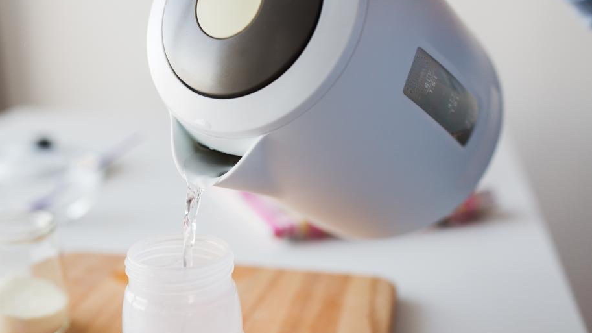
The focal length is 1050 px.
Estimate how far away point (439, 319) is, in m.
0.733
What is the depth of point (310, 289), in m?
0.772
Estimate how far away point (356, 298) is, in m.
0.753
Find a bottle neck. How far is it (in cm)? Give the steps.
Position in the image: (171, 270)
Edge pixels: (126, 266), (233, 267)
Size in pixels = √((233 − 126)² + (267 − 266)²) = 107 px
True size ≈ 5.9 cm
Distance from the camera = focal length × true size / size in pixels = 1050 × 5.9 / 107 = 57.9 cm
